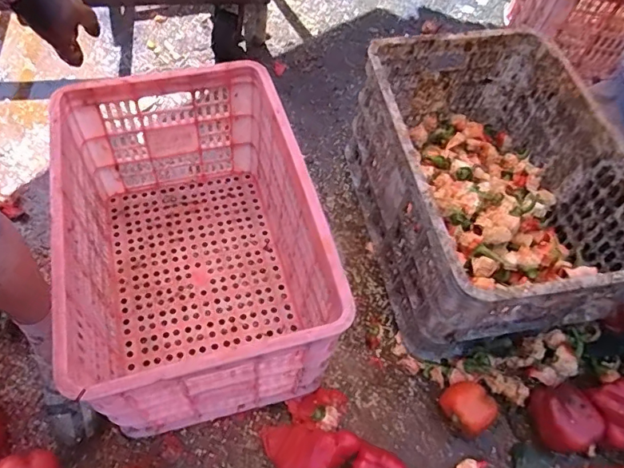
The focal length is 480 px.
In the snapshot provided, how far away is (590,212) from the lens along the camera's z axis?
2.870ft

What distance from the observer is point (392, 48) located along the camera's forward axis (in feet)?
2.88

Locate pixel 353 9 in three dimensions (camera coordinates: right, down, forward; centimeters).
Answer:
(11.7, -64.4, 138.1)

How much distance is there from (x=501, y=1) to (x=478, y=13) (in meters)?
0.14

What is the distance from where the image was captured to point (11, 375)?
769mm

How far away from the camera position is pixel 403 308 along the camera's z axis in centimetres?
89.3

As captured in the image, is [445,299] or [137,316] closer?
[445,299]

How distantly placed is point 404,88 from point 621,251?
479mm

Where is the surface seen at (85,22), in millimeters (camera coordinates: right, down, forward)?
(-281, -263, 575)

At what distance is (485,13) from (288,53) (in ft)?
1.92

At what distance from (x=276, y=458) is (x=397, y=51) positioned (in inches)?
28.67

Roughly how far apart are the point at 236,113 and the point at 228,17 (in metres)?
0.43

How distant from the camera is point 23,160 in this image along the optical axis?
102.6cm

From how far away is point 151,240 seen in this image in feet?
3.01

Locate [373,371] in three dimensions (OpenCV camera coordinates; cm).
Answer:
(10.7, 24.2, 84.9)

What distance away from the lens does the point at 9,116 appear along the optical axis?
1.08 metres

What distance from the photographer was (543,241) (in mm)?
864

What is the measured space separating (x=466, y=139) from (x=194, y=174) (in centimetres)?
57.2

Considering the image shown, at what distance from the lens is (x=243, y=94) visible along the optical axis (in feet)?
2.82

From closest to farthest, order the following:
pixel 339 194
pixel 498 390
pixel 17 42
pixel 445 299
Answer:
pixel 445 299 < pixel 498 390 < pixel 339 194 < pixel 17 42

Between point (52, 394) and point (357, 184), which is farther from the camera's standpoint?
point (357, 184)

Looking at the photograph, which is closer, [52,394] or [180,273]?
[52,394]

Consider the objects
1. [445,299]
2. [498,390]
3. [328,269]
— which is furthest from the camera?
[498,390]
